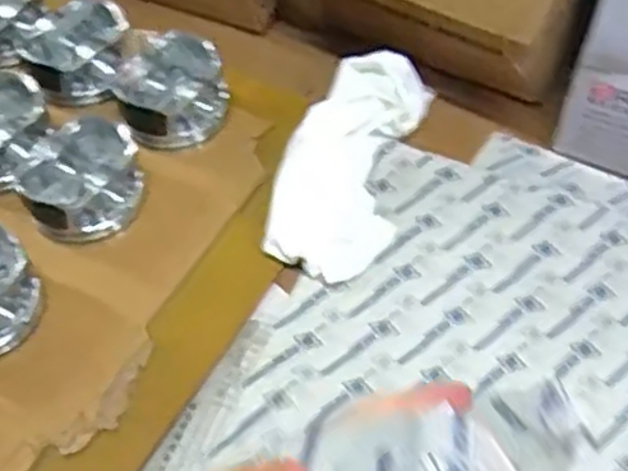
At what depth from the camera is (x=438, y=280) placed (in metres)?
0.573

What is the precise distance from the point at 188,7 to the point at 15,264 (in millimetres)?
271

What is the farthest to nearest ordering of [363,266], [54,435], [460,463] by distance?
[363,266] > [54,435] > [460,463]

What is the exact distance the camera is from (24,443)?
51.5cm

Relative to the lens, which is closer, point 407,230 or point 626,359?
point 626,359

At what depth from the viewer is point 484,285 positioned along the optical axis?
0.568 metres

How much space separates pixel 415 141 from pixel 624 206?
0.531 ft

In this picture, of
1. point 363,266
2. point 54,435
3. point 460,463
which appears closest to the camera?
point 460,463

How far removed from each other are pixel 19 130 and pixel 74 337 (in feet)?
0.521

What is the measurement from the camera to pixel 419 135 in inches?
26.04

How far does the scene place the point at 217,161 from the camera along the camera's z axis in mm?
645

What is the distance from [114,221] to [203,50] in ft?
0.501

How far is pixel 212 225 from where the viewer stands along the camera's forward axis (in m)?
0.615

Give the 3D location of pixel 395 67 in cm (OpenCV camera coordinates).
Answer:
(6.2, -12.9, 65.3)

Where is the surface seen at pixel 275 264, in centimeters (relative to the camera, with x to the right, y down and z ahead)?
(-2.7, 2.0, 59.0)

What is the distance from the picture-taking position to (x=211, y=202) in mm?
627

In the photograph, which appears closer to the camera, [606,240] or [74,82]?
[606,240]

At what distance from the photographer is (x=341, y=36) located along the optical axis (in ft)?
2.366

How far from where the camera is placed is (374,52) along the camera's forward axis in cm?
65.5

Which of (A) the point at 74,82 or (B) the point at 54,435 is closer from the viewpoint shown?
(B) the point at 54,435

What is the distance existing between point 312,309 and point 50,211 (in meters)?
0.188

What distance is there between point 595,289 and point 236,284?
0.239 metres

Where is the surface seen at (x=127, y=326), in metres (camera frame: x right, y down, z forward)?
(-0.121, 0.059, 0.562)
